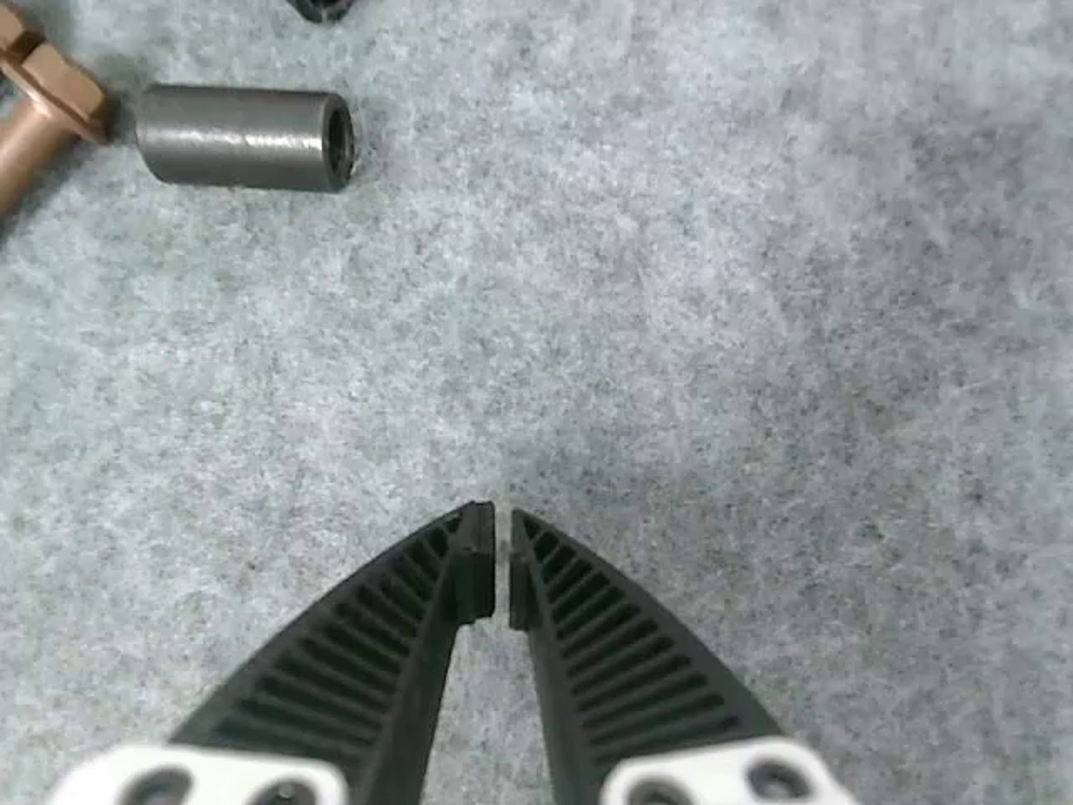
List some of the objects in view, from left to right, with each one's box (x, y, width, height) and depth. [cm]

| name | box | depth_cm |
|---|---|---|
| copper bolt | [0, 44, 112, 171] | 13.6 |
| dark metal cylinder | [136, 84, 219, 107] | 13.5 |

